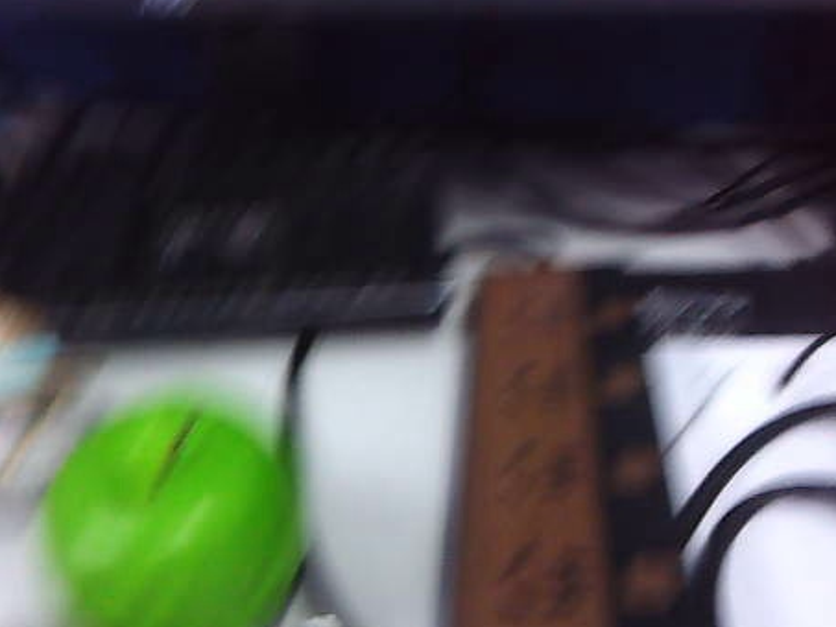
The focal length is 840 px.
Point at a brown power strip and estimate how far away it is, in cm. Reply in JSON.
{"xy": [569, 620], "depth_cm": 23.2}
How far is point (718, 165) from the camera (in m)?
0.488
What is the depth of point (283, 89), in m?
0.490
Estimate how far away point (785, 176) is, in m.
0.473
